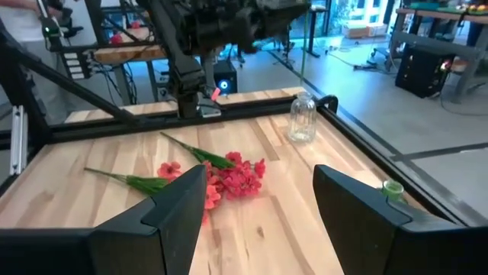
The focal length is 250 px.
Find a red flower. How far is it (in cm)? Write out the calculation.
Position in the image: (168, 171)
Opposite edges: (158, 173), (179, 170)
Apparent span = sqrt((179 - 158)^2 + (173 - 170)^2) = 21 px
Physical span ≈ 3.3 cm
Depth = focal length * physical span / apparent span = 250 * 3.3 / 21 = 39.3 cm
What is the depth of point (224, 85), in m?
2.266
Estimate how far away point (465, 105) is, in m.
2.646
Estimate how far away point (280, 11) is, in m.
0.396
